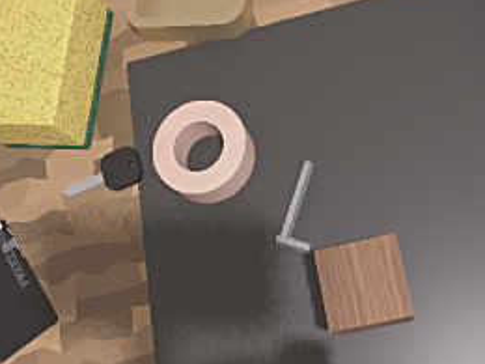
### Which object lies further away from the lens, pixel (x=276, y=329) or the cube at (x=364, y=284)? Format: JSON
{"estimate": "pixel (x=276, y=329)"}

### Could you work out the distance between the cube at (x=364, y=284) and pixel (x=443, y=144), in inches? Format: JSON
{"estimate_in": 4.2}

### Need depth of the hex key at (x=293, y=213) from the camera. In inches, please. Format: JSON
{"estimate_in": 11.4}

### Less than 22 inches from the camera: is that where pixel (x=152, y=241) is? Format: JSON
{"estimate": true}

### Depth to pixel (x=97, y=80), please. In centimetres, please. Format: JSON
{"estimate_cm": 36.6}

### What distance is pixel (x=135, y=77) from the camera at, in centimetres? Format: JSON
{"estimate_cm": 36.4}

